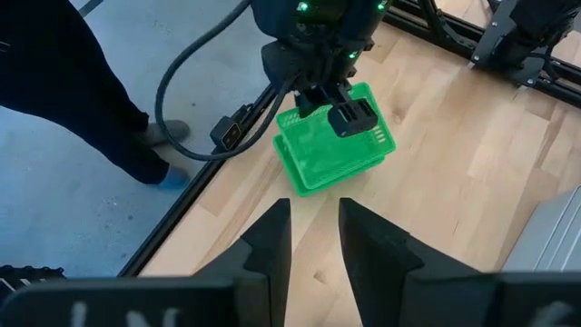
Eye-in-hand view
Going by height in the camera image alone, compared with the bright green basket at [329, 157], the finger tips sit lower.
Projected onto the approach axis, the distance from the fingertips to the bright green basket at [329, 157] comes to 13.9 inches.
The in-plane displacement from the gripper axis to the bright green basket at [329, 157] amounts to 2.1 inches to the right and 4.1 inches down.
